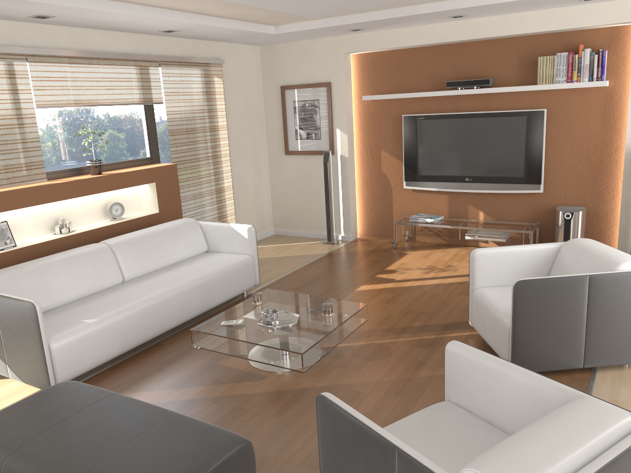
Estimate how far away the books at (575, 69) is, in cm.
544.5
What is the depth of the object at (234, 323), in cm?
374.0
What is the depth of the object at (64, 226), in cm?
493.0
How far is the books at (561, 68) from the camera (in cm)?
551.6
